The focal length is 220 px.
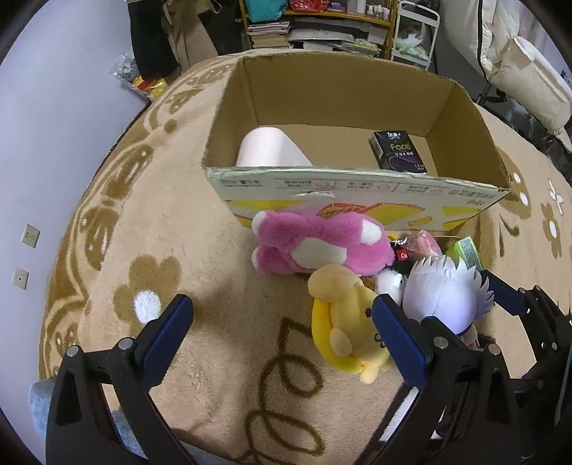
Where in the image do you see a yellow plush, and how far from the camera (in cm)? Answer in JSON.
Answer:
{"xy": [346, 332], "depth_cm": 12.7}

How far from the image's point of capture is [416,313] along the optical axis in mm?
131

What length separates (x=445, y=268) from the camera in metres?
0.12

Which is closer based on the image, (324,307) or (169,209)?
(324,307)

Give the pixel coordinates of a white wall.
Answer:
(53, 125)

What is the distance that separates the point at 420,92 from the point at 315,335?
0.27 m

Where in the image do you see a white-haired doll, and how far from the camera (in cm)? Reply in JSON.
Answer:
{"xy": [443, 293], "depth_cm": 11.5}

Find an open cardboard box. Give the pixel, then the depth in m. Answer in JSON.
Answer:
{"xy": [357, 186], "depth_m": 0.132}

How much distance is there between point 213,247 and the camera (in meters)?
0.22

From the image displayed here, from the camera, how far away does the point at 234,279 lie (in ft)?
0.68

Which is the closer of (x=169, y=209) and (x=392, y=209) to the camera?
(x=392, y=209)

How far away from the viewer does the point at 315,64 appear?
0.17 metres

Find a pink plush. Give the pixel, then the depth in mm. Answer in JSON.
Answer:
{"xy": [317, 246], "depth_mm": 167}

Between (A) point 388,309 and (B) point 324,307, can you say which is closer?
(A) point 388,309

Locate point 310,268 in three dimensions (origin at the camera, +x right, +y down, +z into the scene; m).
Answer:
(0.023, 0.029, 0.183)

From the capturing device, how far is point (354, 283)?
0.14m

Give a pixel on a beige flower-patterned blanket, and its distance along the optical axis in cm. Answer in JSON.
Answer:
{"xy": [200, 258], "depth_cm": 21.5}

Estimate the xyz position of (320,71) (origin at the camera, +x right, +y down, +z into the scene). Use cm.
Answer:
(3.8, -16.5, 17.8)

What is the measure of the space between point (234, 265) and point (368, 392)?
186 mm

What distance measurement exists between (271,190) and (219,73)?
417 millimetres

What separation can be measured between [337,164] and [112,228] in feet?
1.01

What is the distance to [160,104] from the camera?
0.36 m

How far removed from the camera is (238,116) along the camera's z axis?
185 mm
